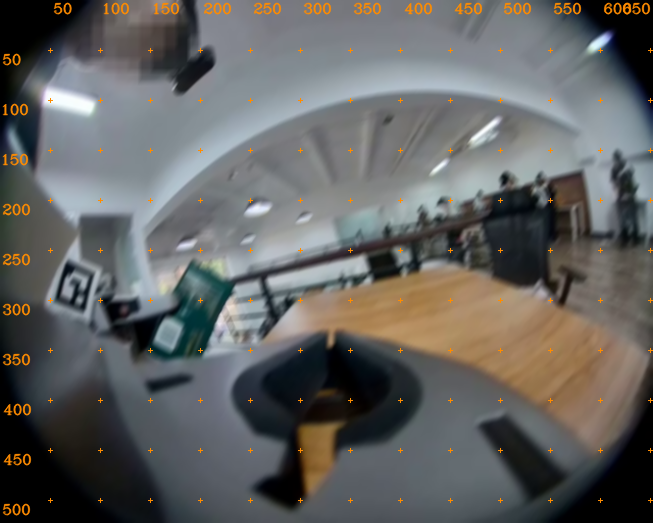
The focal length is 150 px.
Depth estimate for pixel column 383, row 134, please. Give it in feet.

11.2ft.

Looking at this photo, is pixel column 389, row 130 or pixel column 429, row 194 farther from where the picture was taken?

Pixel column 429, row 194.

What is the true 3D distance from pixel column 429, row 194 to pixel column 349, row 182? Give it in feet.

10.5ft.

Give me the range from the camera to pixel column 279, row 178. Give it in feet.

14.9ft.

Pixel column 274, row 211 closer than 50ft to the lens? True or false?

True.

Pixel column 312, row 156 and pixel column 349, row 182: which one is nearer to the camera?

Pixel column 312, row 156.

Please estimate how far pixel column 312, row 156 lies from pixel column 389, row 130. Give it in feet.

7.5ft.

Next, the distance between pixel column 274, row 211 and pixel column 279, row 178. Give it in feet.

6.7ft.

